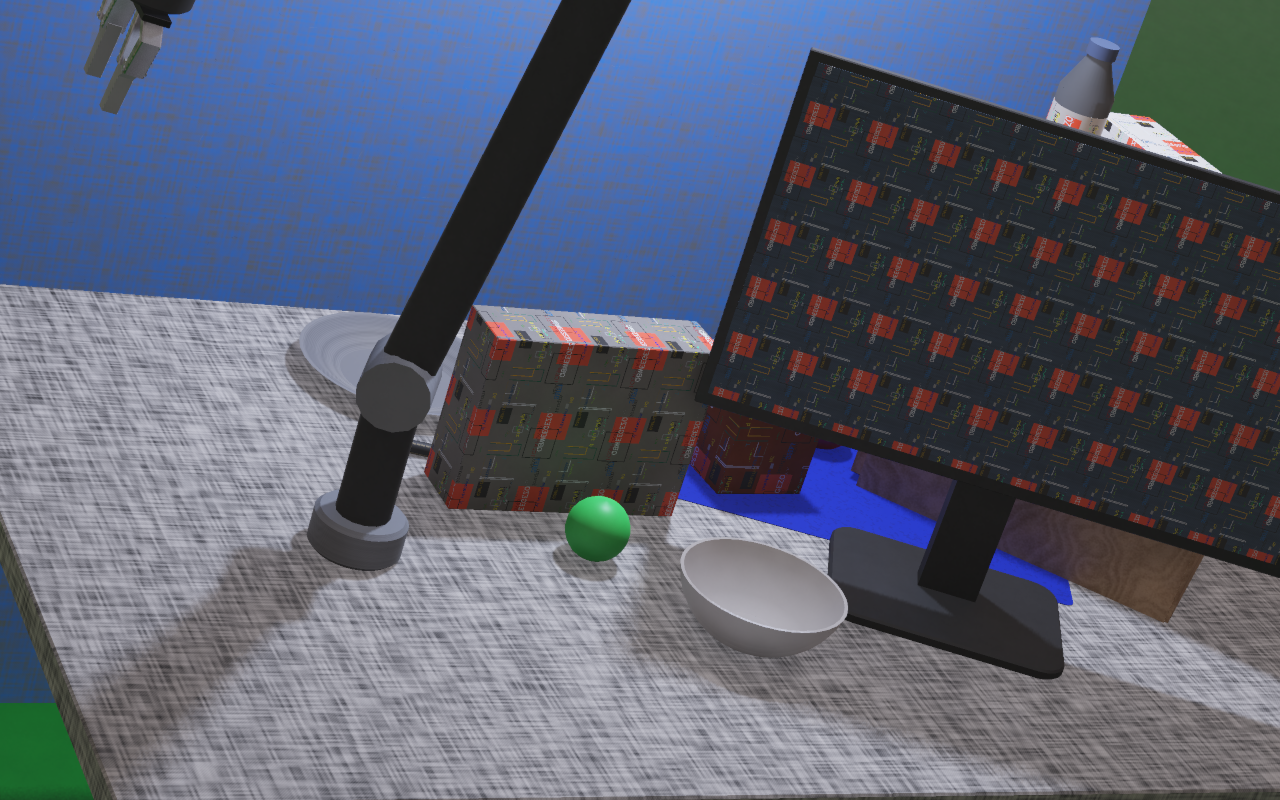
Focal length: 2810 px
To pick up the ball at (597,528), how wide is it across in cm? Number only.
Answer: 6
